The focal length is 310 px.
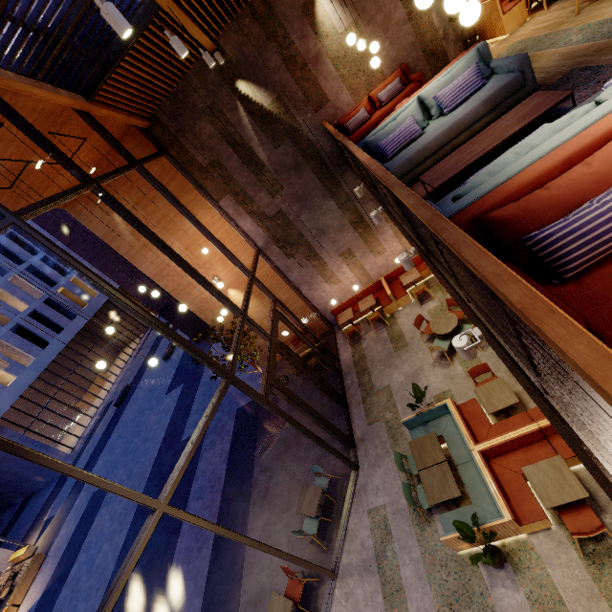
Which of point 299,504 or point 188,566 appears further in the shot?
point 188,566

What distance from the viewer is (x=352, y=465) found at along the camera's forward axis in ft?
25.9

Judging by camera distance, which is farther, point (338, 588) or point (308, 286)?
point (308, 286)

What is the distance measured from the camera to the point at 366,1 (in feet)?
24.2

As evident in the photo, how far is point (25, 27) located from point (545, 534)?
38.9ft

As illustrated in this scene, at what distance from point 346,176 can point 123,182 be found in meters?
6.93

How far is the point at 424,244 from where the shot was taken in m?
3.34

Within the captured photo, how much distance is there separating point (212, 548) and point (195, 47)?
14.5 metres

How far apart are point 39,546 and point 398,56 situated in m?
29.3

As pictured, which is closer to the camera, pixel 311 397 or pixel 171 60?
pixel 171 60

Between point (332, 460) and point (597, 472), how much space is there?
7.93 meters

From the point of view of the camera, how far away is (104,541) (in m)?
14.1

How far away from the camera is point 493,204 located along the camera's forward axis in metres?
2.05

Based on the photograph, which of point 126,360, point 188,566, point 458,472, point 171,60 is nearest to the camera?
point 458,472

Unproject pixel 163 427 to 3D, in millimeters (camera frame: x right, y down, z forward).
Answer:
(-8402, 7166, 17984)

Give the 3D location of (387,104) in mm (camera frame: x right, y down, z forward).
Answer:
(2122, -5224, 7941)

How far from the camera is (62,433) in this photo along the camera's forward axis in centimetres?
3048

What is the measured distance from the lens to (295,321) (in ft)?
33.5

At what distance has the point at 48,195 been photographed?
8.87m

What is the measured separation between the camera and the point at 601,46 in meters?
4.12

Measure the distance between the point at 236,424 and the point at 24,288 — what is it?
91.5 ft

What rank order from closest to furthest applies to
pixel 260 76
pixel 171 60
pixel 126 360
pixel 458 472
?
1. pixel 458 472
2. pixel 171 60
3. pixel 260 76
4. pixel 126 360

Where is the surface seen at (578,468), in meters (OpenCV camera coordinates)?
(4.84, 2.88, 5.45)
